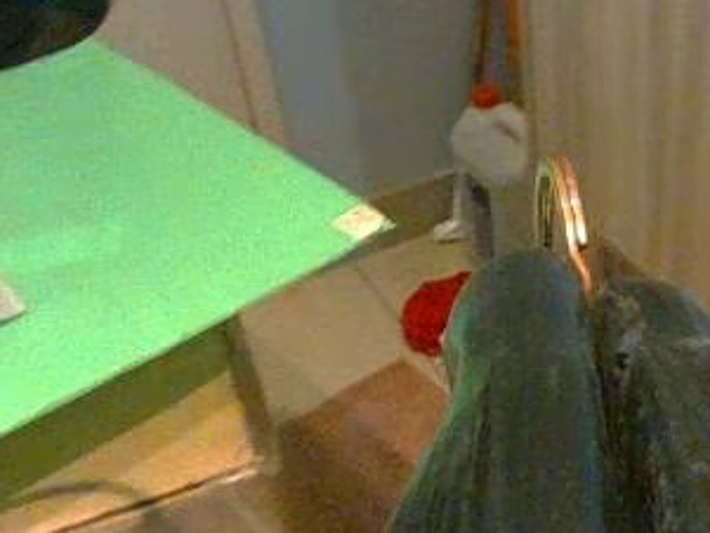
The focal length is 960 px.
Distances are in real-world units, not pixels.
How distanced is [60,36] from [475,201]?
107.9 cm

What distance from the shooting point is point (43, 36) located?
154 millimetres

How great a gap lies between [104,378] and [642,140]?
553 millimetres

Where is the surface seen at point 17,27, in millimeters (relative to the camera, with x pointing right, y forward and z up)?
(-50, 150, 36)

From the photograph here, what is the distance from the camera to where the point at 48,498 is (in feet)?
1.729

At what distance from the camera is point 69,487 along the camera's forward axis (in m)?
0.530

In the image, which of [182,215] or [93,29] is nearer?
[93,29]

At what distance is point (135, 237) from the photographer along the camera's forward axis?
604 mm

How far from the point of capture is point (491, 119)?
1.168 metres

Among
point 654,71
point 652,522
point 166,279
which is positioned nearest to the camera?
point 652,522

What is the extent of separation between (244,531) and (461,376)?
476 millimetres

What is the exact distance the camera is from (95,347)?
527mm

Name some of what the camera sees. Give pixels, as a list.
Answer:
- ring [564,206]

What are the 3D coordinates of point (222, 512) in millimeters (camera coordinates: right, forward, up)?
(-67, 515, -128)

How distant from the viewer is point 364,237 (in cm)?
55.9

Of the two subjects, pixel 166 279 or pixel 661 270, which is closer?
pixel 166 279

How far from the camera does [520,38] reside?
97.2 cm

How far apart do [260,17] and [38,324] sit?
70.2 cm
